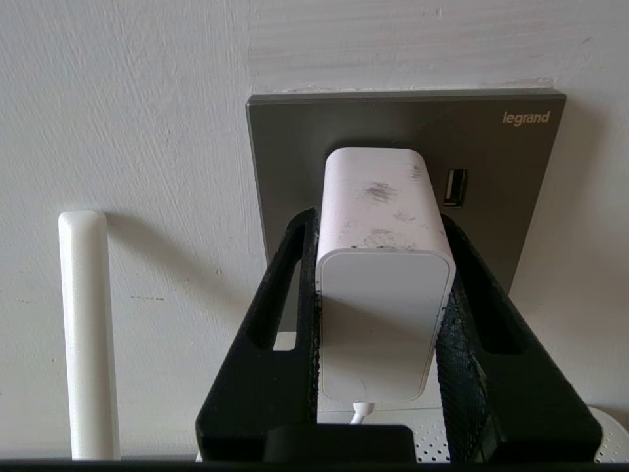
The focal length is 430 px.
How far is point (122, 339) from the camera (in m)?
0.178
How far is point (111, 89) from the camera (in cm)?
12.1
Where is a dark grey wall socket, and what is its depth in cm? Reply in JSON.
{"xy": [481, 132], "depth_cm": 12.0}
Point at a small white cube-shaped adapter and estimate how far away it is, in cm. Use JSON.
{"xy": [384, 259], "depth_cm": 9.1}
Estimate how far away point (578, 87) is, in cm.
12.2
